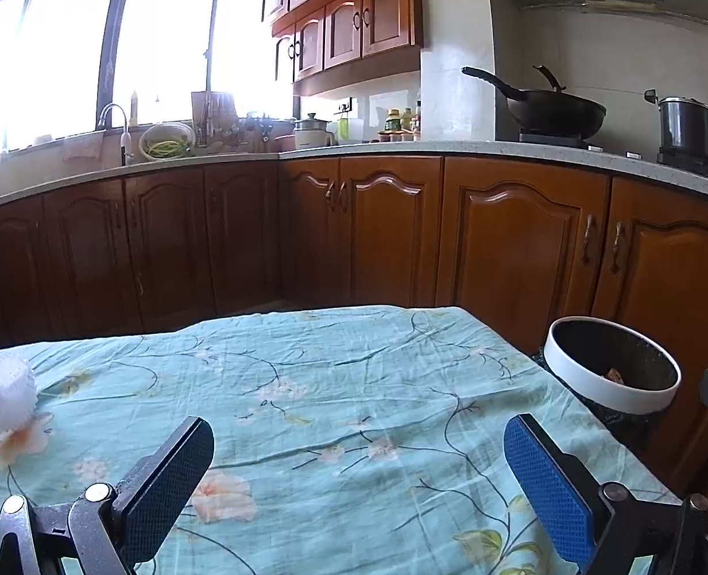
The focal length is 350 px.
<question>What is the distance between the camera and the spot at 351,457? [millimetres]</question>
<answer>257 mm or so.</answer>
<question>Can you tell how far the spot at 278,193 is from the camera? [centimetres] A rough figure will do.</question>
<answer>Looks like 160 cm.</answer>
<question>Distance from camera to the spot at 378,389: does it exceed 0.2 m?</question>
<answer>Yes</answer>
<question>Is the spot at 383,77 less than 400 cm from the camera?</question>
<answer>Yes</answer>
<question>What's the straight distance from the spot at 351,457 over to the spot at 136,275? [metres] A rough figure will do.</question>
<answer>1.36 m or so.</answer>
